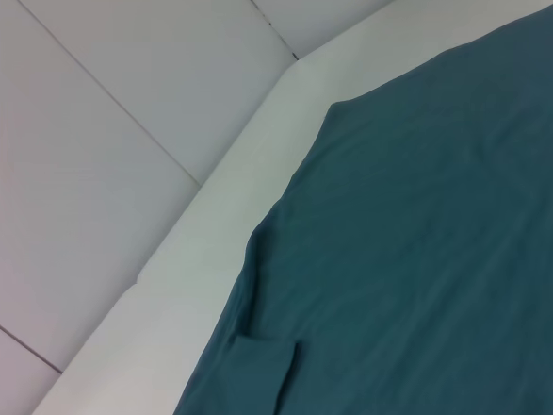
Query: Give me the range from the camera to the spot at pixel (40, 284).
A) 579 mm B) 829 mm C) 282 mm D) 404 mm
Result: B
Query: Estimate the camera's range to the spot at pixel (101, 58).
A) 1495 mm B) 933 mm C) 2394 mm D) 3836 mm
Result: B
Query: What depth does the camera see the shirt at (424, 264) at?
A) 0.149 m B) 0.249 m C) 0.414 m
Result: C
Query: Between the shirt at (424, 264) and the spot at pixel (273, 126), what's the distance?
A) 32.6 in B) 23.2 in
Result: B
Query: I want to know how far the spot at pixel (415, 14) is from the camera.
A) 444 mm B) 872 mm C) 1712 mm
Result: B
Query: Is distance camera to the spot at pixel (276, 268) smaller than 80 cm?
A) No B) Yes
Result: B
